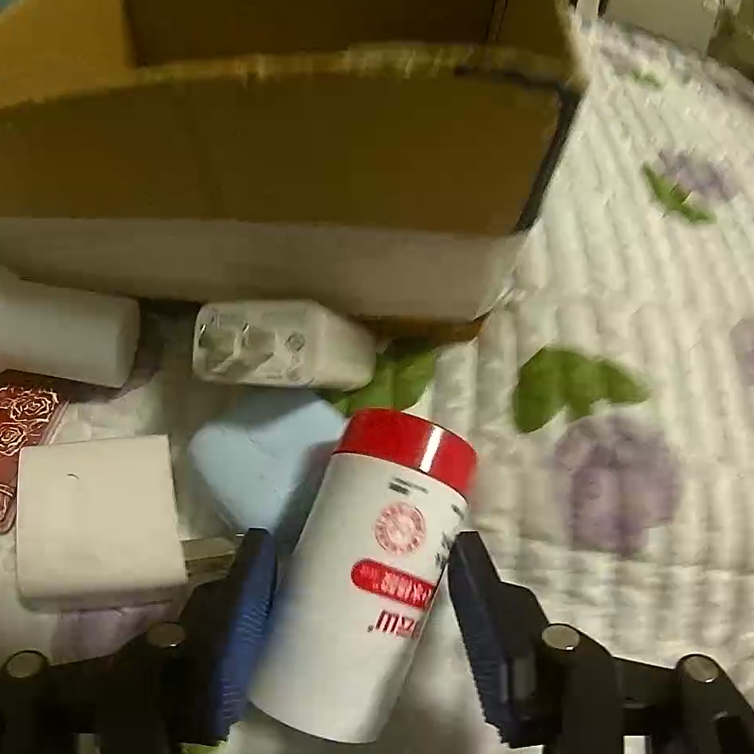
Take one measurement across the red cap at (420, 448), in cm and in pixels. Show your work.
True span ≈ 3.2 cm
Opposite edges: (347, 423), (474, 468)
Span in pixels = √((474 - 347)² + (468 - 423)²) = 135 px
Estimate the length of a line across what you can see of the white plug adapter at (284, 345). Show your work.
True span ≈ 2.4 cm
Opposite edges: (283, 387), (286, 300)
Span in pixels = √((286 - 283)² + (387 - 300)²) = 87 px
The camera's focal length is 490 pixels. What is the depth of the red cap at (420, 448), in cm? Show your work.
Depth = focal length × true span / span in pixels = 490 × 3.2 / 135 = 11.6 cm
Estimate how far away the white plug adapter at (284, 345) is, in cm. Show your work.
Depth = focal length × true span / span in pixels = 490 × 2.4 / 87 = 13.5 cm
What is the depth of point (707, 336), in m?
0.153
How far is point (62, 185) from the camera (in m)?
0.105
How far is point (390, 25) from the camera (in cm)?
20.6
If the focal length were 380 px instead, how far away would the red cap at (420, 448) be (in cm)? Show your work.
Depth = focal length × true span / span in pixels = 380 × 3.2 / 135 = 9.0 cm
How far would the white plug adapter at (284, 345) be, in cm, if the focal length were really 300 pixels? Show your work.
Depth = focal length × true span / span in pixels = 300 × 2.4 / 87 = 8.3 cm
